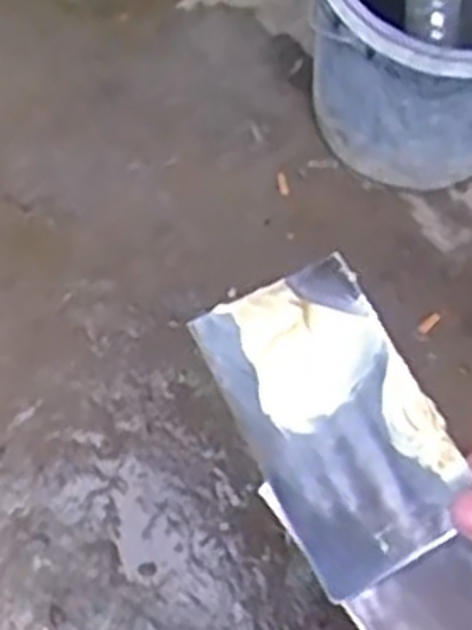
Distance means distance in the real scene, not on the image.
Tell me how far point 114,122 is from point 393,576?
119.0 centimetres

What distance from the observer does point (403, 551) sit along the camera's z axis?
1.402ft

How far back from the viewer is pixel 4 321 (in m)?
1.418

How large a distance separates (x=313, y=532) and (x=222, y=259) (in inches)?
40.22

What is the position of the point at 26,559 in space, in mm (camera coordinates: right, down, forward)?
(-248, 291, 1317)

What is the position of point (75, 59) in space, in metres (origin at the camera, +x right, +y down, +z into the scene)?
(-0.228, -0.363, 1.557)

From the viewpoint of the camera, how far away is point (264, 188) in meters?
1.486

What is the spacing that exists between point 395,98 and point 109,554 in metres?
0.628

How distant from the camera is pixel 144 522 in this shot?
133.1 cm

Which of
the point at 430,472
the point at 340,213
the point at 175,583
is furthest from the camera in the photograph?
the point at 340,213

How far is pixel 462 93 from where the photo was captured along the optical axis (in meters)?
1.188

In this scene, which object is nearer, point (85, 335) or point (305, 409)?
point (305, 409)

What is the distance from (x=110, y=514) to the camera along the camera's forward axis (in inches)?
51.96

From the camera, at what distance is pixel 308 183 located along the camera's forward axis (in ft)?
4.886

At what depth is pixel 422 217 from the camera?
1477mm

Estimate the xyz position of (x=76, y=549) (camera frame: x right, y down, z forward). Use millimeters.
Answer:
(-188, 279, 1317)

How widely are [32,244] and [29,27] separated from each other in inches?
13.15

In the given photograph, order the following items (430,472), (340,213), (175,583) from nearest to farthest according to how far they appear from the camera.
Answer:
(430,472) → (175,583) → (340,213)

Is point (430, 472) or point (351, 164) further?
point (351, 164)

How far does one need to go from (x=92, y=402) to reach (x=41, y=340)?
10.4 cm

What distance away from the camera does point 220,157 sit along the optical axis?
1497 millimetres

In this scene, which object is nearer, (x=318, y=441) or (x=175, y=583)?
(x=318, y=441)

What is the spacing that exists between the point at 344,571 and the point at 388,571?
0.058ft
